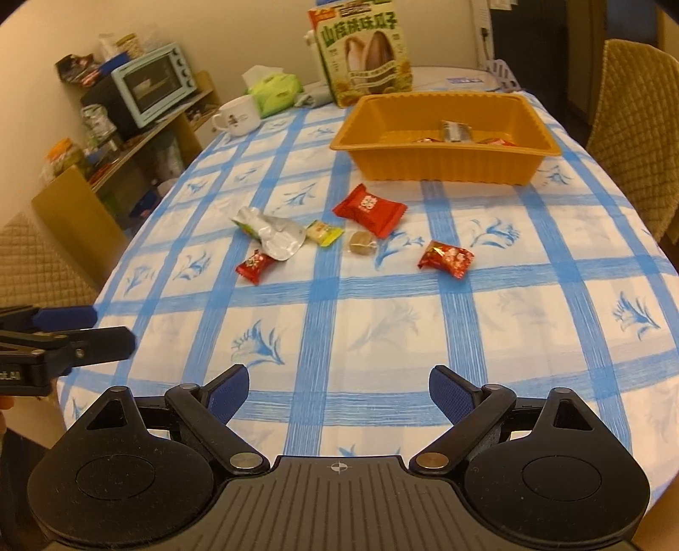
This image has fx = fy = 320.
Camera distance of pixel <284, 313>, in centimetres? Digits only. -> 29.5
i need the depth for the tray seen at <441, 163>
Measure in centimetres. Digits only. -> 34.0
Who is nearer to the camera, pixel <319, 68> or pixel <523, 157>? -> pixel <523, 157>
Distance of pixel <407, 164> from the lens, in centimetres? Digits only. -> 35.4
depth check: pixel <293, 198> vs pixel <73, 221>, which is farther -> pixel <73, 221>
